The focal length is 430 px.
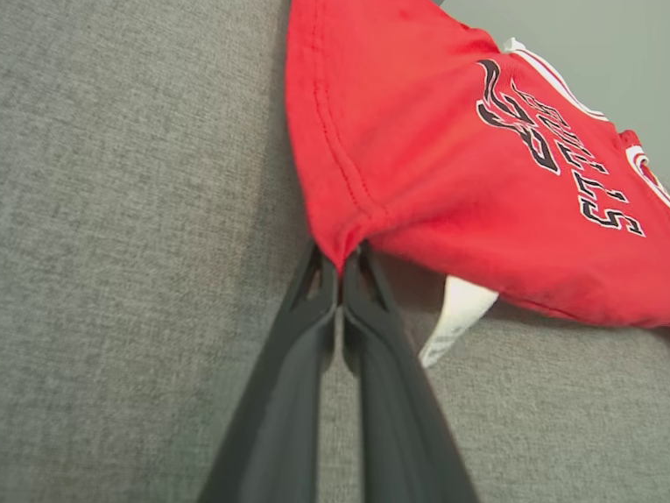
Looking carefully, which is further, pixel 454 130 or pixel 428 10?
pixel 428 10

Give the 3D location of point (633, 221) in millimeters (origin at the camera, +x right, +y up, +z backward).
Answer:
(203, 21, -289)

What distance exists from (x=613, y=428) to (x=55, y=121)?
23.8 centimetres

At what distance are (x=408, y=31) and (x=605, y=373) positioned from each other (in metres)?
0.218

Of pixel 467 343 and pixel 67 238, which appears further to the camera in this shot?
pixel 467 343

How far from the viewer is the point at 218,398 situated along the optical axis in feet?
0.358

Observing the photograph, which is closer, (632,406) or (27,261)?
(27,261)

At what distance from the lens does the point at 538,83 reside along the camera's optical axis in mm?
359

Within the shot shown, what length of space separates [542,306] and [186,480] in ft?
0.481

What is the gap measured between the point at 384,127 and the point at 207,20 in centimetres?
8.7

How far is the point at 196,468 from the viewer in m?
0.101

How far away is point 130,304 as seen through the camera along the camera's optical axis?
0.350ft

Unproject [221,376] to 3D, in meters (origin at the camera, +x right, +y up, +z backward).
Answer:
(-0.029, -0.032, -0.111)

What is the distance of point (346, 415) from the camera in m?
0.124

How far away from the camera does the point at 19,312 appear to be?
3.69 inches

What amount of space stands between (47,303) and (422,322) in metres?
0.115

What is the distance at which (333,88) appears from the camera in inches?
6.85

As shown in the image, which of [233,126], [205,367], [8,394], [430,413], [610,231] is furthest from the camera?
[610,231]

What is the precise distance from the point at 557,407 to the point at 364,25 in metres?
0.206

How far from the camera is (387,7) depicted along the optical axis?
0.861 ft

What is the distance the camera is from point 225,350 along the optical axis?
114 mm

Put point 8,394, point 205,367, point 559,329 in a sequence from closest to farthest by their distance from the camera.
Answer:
point 8,394 < point 205,367 < point 559,329

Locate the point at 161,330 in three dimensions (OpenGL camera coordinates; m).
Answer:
(-0.044, -0.020, -0.108)
